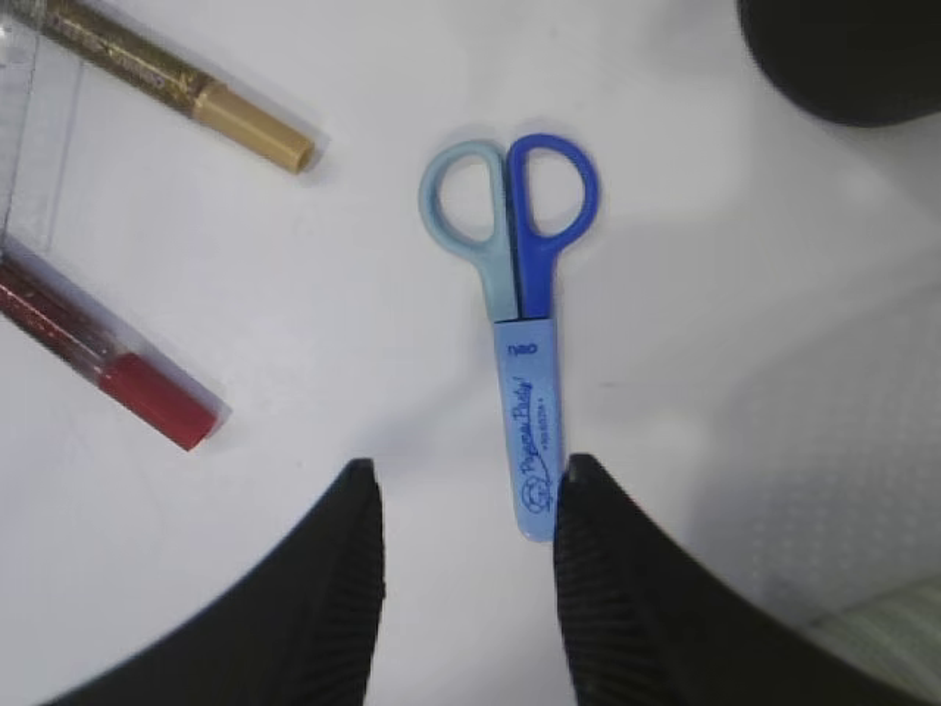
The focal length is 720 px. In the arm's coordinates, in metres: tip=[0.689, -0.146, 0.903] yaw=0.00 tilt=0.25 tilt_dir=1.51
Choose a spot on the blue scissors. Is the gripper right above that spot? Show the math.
Blue scissors: pixel (518, 330)
Spot straight below the gripper: (455, 350)
Gap right in the picture ~ 0.019 m
Gap up in the picture ~ 0.008 m
Picture right, in the arm's axes = (cos(yaw), sin(yaw)) = (cos(0.00), sin(0.00)) = (1.000, 0.000)
Picture up, in the arm's axes = (-sin(yaw), cos(yaw)) = (0.000, 1.000)
Move = gap right * picture right + gap up * picture up = 0.019 * (1.000, 0.000) + 0.008 * (0.000, 1.000) = (0.019, 0.008) m
New position = tip + move = (0.689, -0.146) + (0.019, 0.008) = (0.708, -0.138) m
Distance to move = sqrt(0.019**2 + 0.008**2) = 0.021 m
Lined up (within 0.02 m)? 0.021 >= 0.02, so no
